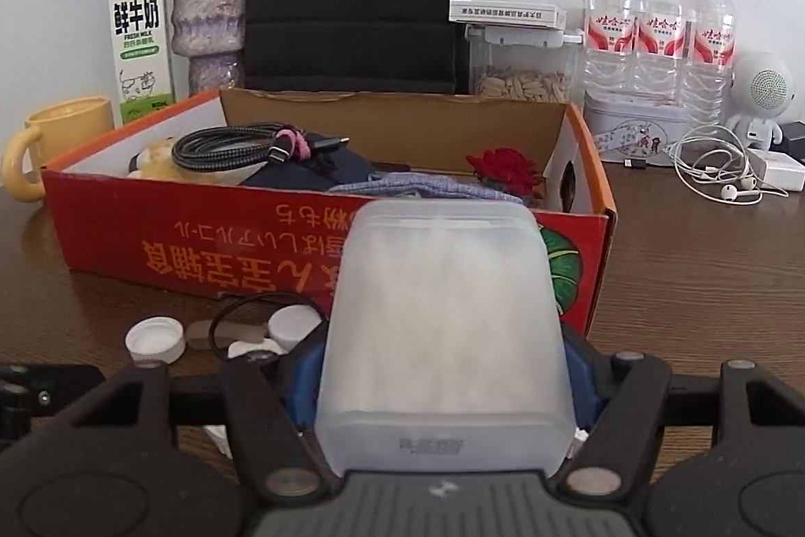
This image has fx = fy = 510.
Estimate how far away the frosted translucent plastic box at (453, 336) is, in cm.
11.5
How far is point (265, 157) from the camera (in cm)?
28.8
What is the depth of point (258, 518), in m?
0.048
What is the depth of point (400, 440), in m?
0.094
